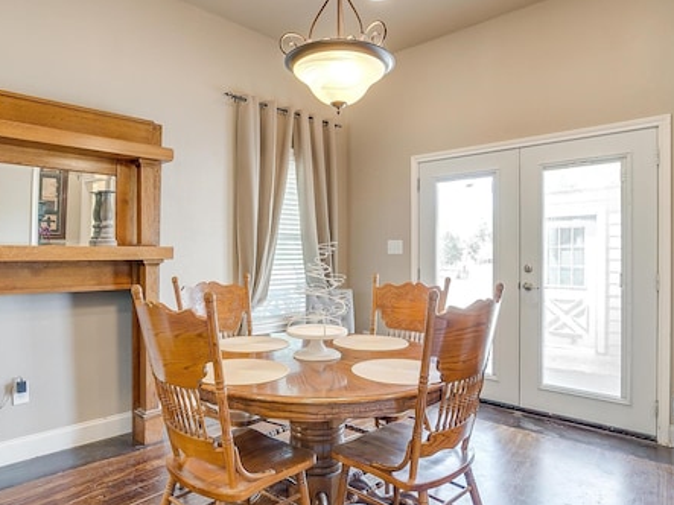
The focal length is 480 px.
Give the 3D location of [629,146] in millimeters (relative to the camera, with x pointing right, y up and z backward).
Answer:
(1923, 695, -3235)

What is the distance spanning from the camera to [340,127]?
482cm

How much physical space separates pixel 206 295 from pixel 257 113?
2.83 meters

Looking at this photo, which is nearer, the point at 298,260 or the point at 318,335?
the point at 318,335

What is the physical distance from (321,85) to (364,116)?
2.70m

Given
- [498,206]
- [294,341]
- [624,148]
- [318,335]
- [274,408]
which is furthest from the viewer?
[498,206]

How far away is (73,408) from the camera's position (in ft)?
9.78

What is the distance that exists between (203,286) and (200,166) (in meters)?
1.31

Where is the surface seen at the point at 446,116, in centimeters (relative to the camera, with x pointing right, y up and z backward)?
(93, 116, -417)

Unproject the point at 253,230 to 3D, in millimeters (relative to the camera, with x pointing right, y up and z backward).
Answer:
(-665, 174, -3837)

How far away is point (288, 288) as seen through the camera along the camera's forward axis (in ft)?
14.1

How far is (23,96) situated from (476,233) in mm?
3253

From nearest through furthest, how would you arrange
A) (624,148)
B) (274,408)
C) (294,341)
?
(274,408)
(294,341)
(624,148)

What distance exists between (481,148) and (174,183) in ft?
7.87

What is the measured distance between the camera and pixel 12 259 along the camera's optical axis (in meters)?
2.52

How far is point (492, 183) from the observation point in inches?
154

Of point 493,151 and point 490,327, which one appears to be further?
point 493,151

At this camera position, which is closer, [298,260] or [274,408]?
[274,408]

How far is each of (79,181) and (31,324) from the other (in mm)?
896

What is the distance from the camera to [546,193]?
3593mm

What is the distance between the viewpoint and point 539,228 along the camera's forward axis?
3.61 meters

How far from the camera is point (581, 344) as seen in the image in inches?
135

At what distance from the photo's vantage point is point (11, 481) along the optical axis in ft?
8.23
